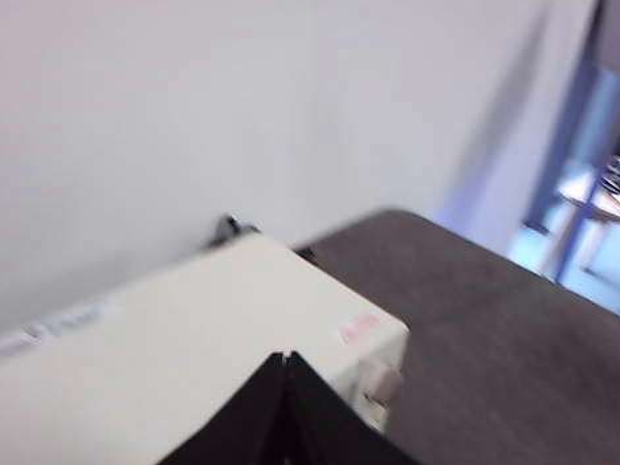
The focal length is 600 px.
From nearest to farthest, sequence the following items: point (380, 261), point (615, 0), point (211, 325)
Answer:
1. point (211, 325)
2. point (380, 261)
3. point (615, 0)

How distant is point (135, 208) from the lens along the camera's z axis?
0.734 metres

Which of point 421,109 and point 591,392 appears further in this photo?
point 421,109

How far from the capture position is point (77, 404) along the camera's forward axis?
1.422 ft

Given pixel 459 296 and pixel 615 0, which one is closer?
pixel 459 296

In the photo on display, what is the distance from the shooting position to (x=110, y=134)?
26.19 inches

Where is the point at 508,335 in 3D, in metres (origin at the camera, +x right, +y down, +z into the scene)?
(0.283, 0.149, 0.872)

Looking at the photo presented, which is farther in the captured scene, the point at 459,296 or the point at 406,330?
the point at 459,296

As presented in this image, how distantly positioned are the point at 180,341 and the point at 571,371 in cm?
56.8

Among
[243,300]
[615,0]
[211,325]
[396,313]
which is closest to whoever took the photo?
[211,325]

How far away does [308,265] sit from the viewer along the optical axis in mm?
614

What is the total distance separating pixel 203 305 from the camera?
1.785 feet

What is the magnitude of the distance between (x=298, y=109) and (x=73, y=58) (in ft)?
1.150

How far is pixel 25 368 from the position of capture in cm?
46.0

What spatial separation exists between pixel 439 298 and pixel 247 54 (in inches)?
18.16

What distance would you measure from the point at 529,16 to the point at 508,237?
0.701 metres

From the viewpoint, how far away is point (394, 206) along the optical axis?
1.202 metres

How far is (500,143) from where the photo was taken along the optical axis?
56.17 inches

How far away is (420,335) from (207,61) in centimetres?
46.6

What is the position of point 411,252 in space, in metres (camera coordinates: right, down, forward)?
(0.174, 0.034, 1.041)

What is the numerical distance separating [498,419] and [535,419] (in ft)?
0.153

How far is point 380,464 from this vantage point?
3.28 inches

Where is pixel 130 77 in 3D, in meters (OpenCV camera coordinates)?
(-0.195, -0.169, 0.654)
